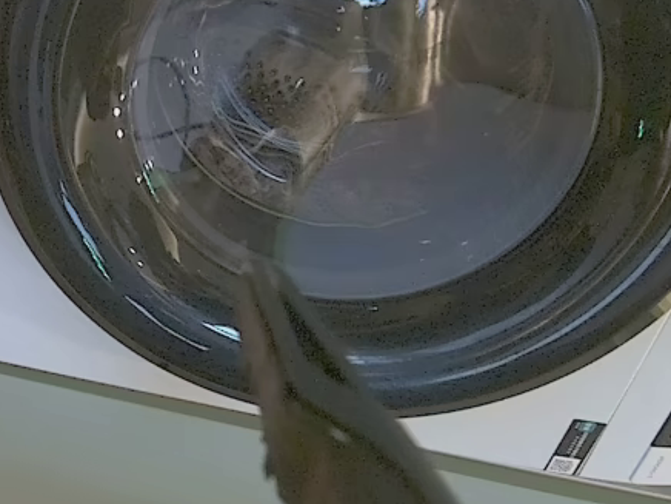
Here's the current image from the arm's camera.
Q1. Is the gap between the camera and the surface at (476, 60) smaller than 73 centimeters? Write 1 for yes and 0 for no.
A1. 1

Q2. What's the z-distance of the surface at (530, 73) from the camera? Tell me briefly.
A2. It's about 50.9 centimeters away.

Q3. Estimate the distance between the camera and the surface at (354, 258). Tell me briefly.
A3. The camera is 59.2 centimeters from the surface at (354, 258).

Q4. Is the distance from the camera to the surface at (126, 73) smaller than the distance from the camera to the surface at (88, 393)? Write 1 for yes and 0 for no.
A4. 1

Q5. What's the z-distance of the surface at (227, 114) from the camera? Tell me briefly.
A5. It's about 53.6 centimeters away.

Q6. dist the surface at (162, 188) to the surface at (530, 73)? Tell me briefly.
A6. About 25.0 centimeters apart.

